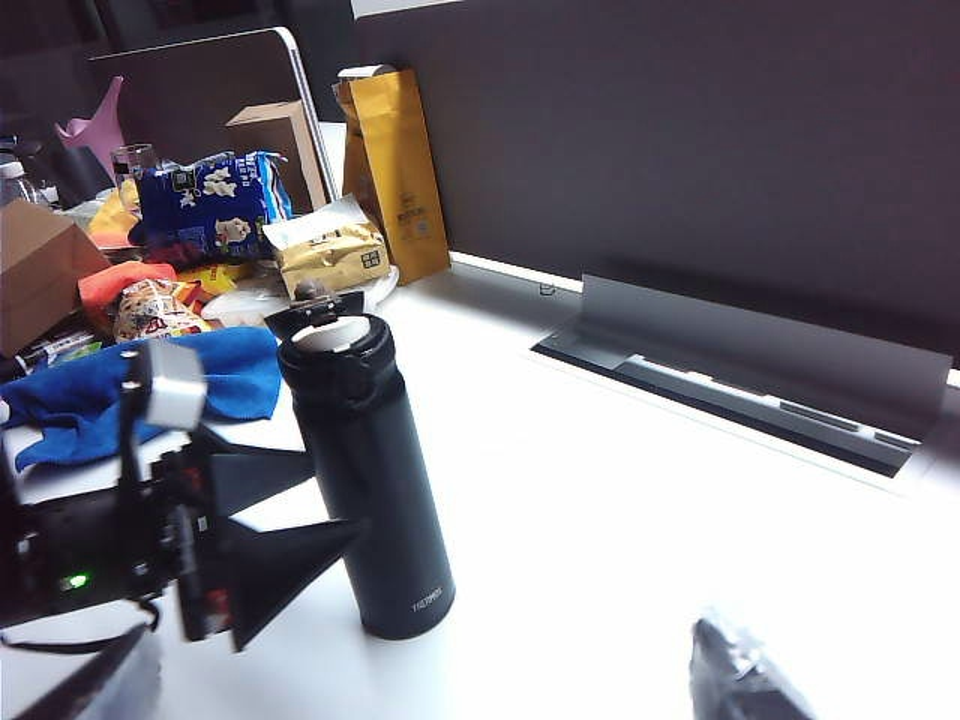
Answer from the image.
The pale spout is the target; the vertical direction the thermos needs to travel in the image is up.
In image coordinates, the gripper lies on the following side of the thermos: right.
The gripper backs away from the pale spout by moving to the right.
